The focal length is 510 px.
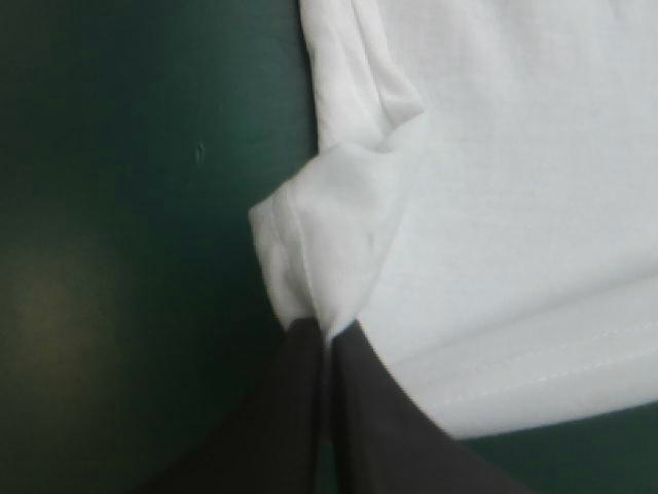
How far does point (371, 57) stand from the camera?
16.9 centimetres

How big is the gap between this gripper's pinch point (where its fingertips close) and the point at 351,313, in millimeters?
11

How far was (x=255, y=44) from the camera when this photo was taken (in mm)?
172

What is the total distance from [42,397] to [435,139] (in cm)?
15.1

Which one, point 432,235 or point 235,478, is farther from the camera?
point 432,235

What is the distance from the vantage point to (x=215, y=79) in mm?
170

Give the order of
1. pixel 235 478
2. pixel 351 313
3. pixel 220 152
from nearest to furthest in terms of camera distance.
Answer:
pixel 235 478, pixel 351 313, pixel 220 152

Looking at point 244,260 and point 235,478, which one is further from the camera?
point 244,260

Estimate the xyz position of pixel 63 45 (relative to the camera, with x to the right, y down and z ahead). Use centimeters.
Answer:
(-8.5, -5.7, 16.7)

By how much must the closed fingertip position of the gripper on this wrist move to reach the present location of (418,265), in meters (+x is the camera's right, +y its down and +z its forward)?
(0.029, -0.017, 0.046)

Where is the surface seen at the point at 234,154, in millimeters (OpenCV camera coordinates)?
(-30, -22, 170)

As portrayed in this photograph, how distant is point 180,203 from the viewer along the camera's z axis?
0.167 meters

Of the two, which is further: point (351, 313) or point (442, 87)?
point (442, 87)

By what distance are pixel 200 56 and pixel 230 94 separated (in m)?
0.016

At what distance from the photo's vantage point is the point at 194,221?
6.58 inches

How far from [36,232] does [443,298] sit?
132 mm

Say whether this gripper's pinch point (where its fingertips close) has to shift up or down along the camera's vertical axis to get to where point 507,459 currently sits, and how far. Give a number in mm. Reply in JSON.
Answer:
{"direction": "down", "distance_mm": 48}

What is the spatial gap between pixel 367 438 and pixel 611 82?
163 millimetres

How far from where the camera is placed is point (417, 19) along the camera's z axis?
0.565 ft

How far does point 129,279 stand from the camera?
16.5 cm

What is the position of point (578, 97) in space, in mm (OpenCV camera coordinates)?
(88, -43, 178)

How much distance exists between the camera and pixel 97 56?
16.7cm

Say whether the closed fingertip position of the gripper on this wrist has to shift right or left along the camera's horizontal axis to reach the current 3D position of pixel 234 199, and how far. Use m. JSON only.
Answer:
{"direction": "left", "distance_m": 0.031}

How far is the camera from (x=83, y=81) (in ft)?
0.547

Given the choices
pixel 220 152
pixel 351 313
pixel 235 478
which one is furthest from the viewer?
pixel 220 152

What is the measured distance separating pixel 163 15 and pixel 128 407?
5.03 inches

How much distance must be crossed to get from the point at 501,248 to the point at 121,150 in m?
0.129
